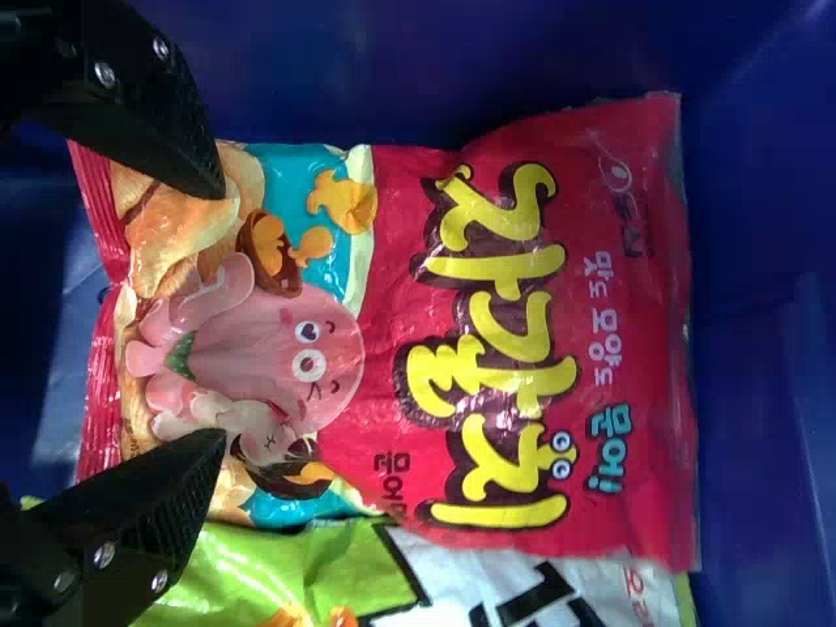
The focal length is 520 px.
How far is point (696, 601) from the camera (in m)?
0.204
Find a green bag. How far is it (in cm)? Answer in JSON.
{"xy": [248, 574], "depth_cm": 16.8}
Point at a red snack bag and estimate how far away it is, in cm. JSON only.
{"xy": [392, 327], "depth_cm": 17.1}
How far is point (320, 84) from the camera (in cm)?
19.1
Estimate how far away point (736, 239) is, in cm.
18.5
